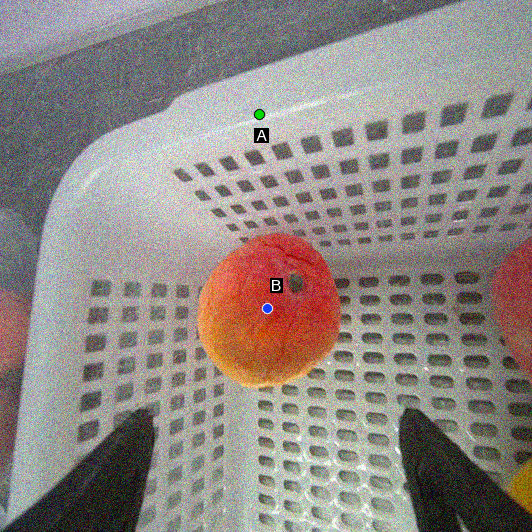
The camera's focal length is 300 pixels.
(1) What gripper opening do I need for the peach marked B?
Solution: Around 63 millimeters.
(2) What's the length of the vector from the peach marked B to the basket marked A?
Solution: Around 64 millimeters.
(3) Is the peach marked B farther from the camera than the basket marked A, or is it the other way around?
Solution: The peach.
